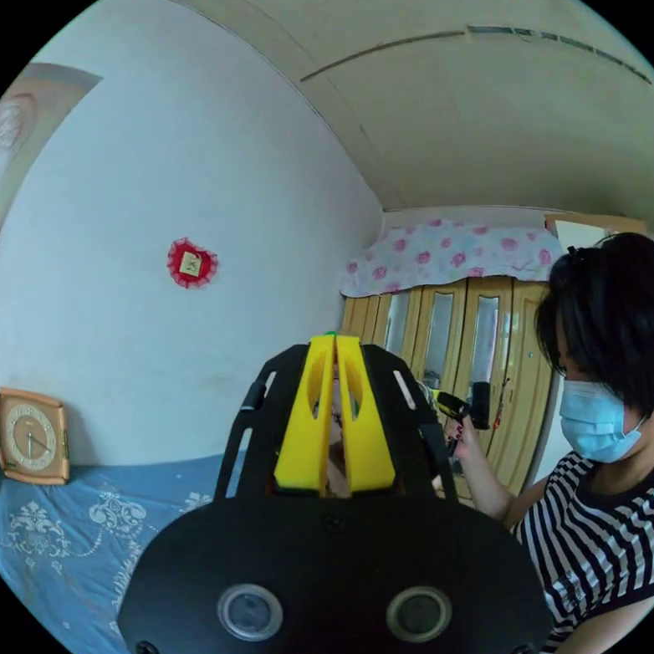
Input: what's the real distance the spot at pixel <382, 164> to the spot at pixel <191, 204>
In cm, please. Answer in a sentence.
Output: In the real scene, the spot at pixel <382, 164> and the spot at pixel <191, 204> are separated by 169.4 centimeters, point to point.
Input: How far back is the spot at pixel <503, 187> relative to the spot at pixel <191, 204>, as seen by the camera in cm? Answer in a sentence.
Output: The front-to-back separation from the spot at pixel <191, 204> back to the spot at pixel <503, 187> is 59.5 centimeters.
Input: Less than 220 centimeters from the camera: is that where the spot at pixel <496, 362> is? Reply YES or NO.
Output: YES
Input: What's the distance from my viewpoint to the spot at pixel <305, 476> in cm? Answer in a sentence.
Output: The range from the camera to the spot at pixel <305, 476> is 6.0 centimeters.
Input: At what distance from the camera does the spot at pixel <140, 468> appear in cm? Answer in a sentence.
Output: The spot at pixel <140, 468> sits 75.4 centimeters from the camera.
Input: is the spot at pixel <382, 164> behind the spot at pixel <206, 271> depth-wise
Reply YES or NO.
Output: YES
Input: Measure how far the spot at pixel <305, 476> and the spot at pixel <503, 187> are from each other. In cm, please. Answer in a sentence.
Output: The actual distance between the spot at pixel <305, 476> and the spot at pixel <503, 187> is close to 254.5 centimeters.
